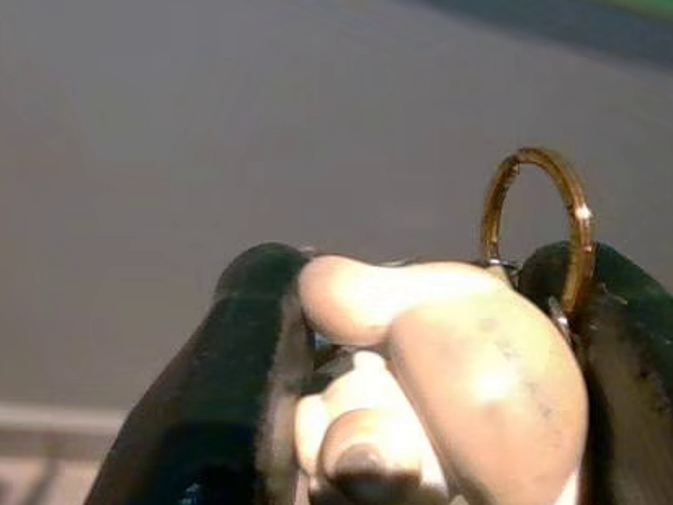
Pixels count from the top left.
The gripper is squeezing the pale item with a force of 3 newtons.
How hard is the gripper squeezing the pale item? It is squeezing with a force of 3 newtons.
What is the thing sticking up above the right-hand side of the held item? It is a gold-coloured metal ring, like a key ring.
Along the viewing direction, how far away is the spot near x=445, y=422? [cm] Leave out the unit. 6.9
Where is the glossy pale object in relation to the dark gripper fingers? Between the two fingers
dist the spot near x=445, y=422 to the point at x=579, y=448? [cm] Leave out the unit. 1.5
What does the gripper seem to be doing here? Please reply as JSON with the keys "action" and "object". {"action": "holding between two fingers", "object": "shiny cream-coloured item with a metal ring"}
